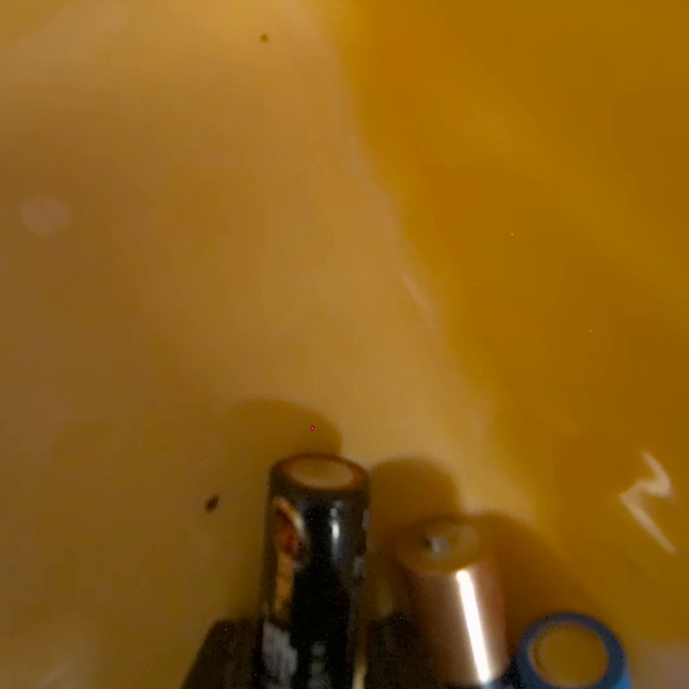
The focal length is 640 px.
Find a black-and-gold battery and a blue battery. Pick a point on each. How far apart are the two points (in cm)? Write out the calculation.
Black-and-gold battery: at (314, 562), depth ~ 7.9 cm
Blue battery: at (572, 657), depth ~ 8.6 cm
Gap in the image plane ~ 3.8 cm
Depth gap = 8.6 - 7.9 = 0.7 cm
Total distance = sqrt(gap in the image plane**2 + depth gap**2) = sqrt(3.8**2 + 0.7**2) = 3.9 cm
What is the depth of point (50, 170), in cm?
8.5
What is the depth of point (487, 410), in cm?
9.4
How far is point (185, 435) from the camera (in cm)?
9.1
